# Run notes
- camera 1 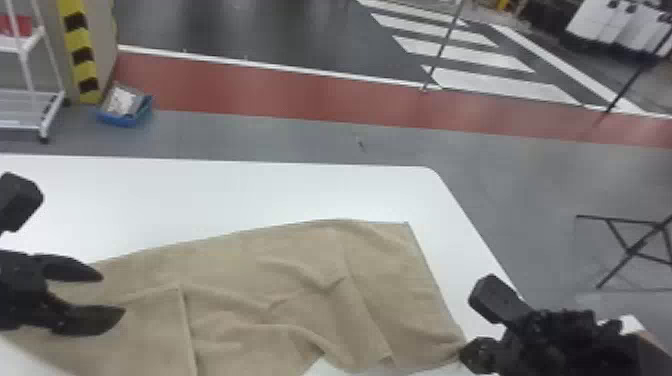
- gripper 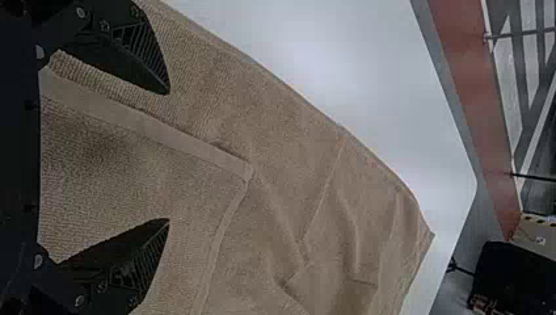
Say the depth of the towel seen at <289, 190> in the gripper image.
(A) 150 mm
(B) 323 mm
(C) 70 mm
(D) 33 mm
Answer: (B)
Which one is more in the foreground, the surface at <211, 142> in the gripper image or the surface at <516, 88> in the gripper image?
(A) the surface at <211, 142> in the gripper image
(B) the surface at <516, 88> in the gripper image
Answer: (A)
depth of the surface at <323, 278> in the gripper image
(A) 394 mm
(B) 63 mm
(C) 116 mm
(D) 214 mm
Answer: (A)
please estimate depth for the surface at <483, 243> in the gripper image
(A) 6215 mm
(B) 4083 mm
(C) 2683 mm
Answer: (B)
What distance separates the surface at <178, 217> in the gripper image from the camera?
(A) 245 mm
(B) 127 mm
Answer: (A)
